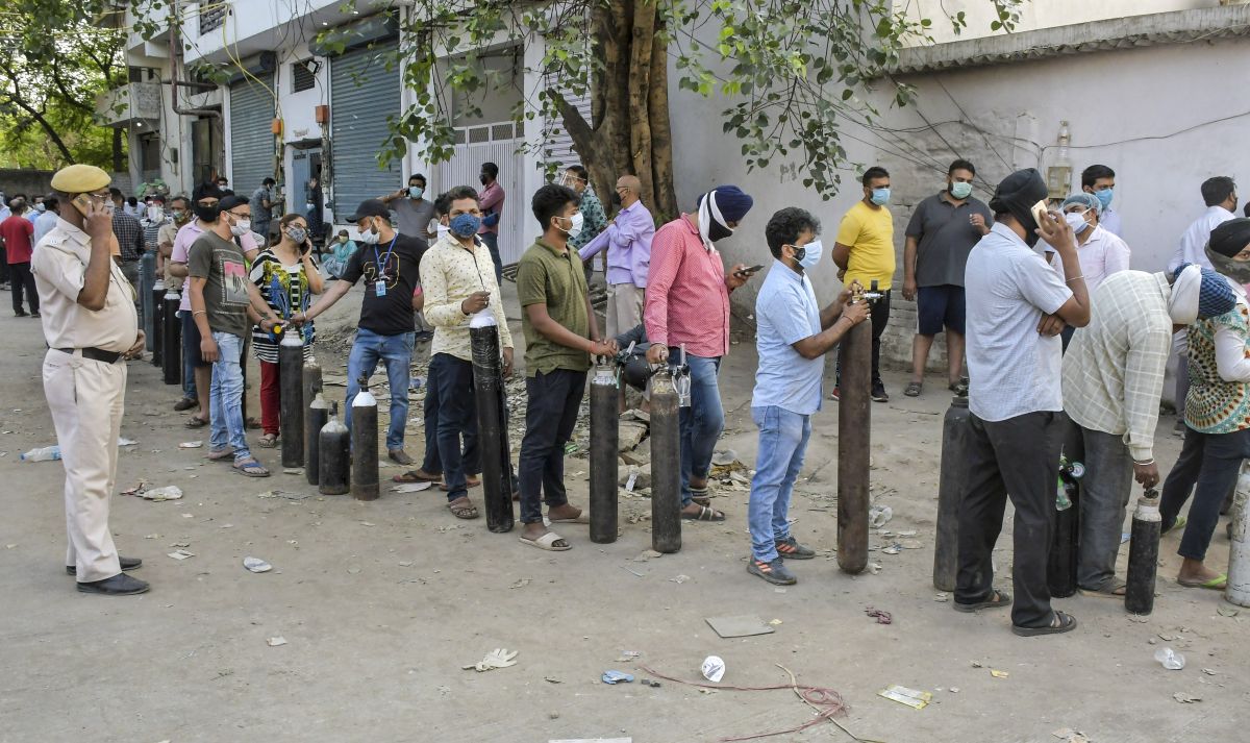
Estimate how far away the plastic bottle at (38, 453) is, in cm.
757.8
